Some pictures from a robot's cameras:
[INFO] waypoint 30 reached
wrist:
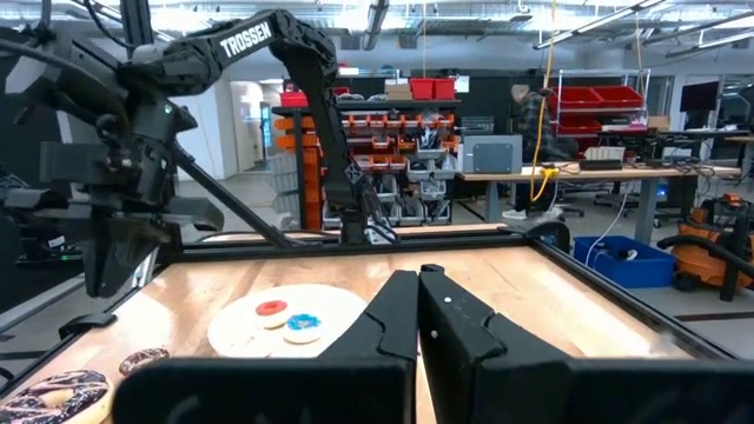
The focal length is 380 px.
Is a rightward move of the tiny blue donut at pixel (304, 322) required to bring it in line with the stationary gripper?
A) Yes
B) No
A)

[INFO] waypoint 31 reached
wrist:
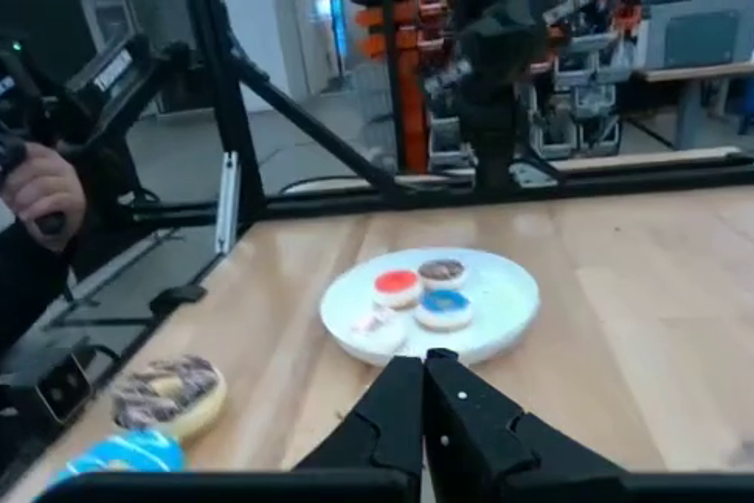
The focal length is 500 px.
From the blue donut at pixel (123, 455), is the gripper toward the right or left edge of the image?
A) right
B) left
A)

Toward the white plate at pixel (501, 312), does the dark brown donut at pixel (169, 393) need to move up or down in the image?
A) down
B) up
B)

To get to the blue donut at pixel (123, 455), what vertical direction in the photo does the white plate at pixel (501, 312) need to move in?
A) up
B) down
B)

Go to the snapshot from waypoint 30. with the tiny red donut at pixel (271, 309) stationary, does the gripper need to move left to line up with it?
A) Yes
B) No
A)

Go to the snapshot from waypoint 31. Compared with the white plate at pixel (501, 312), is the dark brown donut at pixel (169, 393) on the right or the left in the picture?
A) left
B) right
A)

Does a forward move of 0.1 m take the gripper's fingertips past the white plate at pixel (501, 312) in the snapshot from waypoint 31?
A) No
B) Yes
A)

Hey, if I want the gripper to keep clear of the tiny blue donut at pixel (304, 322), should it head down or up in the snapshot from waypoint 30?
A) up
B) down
A)

